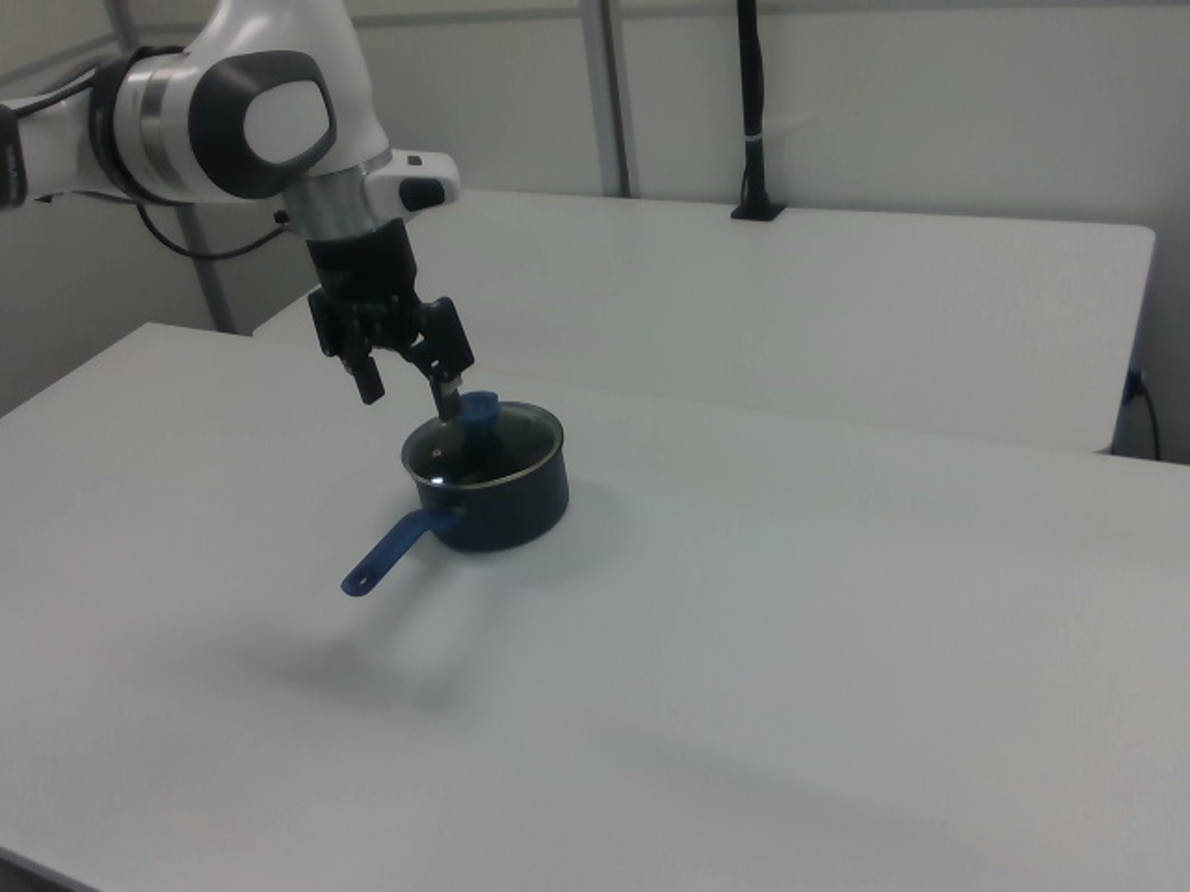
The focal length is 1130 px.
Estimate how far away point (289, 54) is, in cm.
74.0
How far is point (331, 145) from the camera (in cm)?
78.7
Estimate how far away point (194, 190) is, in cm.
73.1
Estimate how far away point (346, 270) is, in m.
0.842
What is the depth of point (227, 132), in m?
0.700
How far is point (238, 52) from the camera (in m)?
0.716
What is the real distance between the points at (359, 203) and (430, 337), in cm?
11.3
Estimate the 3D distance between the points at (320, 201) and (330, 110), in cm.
7.0
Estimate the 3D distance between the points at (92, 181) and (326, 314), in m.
0.217
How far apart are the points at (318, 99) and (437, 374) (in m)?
0.229
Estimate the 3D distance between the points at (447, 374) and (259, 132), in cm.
23.6
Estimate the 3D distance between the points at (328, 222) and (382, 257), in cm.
4.9
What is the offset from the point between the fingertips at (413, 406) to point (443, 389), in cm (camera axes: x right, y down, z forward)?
3.2, -1.2, -5.0
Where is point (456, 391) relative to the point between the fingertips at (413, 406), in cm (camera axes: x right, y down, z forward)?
4.1, -1.0, -4.3
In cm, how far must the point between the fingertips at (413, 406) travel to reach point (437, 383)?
6.0
